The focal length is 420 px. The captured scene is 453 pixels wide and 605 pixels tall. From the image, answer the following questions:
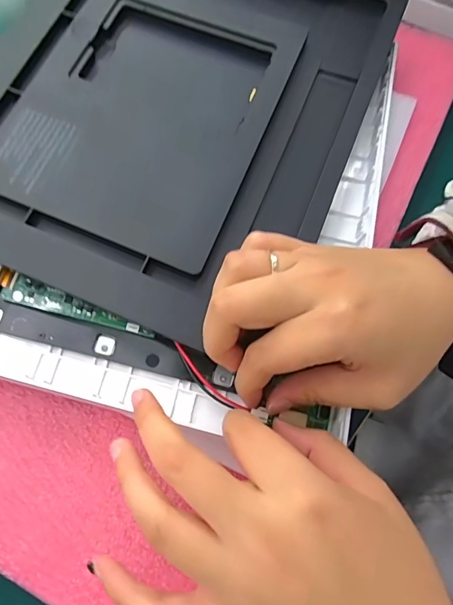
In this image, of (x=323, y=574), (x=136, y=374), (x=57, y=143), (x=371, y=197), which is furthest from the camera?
(x=371, y=197)

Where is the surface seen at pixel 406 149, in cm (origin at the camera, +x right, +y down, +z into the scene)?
(12.2, -10.5, 33.6)

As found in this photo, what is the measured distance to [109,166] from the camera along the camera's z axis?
0.885 feet

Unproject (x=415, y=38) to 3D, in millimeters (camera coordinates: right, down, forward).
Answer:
(151, -216, 408)

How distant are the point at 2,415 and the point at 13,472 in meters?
0.034

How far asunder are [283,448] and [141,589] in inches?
3.13

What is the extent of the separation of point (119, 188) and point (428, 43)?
305 millimetres

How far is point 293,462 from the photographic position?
0.536 feet

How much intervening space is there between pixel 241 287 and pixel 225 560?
111 millimetres

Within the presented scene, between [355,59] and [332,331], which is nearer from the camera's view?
[332,331]

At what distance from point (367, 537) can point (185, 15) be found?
0.337m

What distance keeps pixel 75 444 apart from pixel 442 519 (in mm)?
252

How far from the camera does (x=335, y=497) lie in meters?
0.155

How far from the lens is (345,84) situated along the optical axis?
32.3cm

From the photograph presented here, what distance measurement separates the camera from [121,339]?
236 millimetres

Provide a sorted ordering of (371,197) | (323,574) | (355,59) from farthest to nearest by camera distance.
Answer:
(355,59) > (371,197) > (323,574)

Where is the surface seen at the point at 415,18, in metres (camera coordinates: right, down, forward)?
(0.152, -0.234, 0.412)

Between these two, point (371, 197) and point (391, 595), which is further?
point (371, 197)

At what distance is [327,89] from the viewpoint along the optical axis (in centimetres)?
32.2

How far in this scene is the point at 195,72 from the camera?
312 mm

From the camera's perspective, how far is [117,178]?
0.270 metres

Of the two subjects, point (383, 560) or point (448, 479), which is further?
point (448, 479)

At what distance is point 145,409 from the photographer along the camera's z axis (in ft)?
0.611
